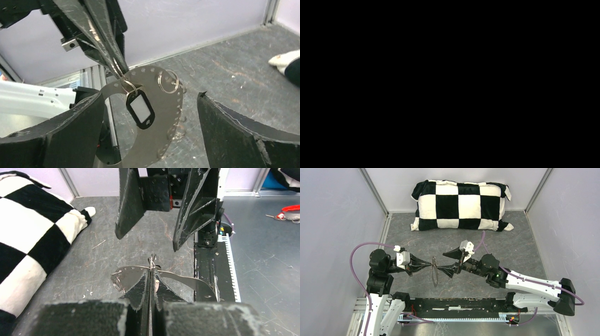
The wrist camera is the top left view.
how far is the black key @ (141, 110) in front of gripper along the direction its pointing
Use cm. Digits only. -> 1.0
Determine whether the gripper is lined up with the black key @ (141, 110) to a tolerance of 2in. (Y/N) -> Y
